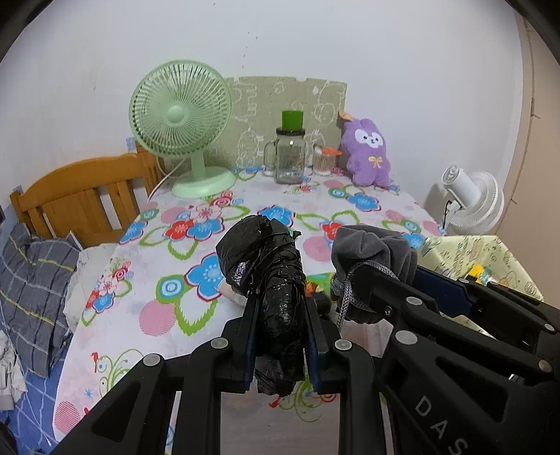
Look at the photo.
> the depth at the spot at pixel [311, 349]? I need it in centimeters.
7.3 centimeters.
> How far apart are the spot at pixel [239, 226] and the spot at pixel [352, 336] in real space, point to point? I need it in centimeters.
20.0 centimeters.
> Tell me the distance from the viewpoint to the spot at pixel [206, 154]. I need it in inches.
25.0 inches.
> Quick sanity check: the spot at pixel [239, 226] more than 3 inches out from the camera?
Yes.
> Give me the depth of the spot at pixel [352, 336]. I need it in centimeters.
23.2 centimeters.
